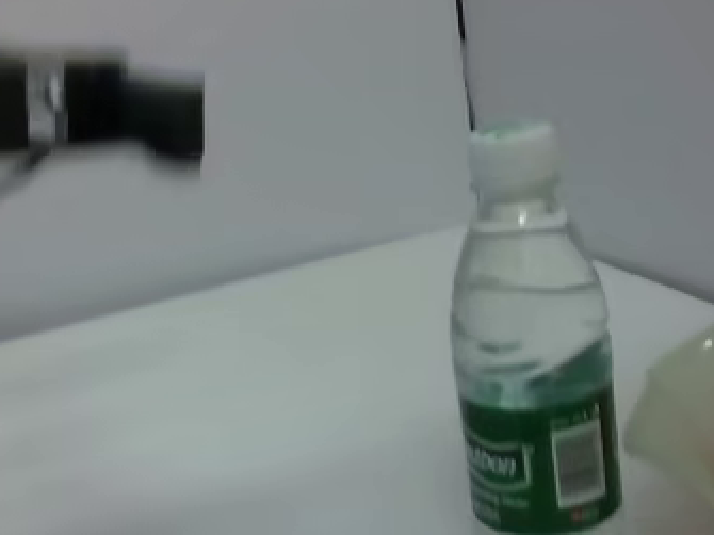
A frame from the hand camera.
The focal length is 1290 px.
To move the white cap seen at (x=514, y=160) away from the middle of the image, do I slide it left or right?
right
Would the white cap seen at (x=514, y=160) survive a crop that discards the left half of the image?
yes
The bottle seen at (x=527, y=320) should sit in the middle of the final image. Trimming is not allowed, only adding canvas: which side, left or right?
right
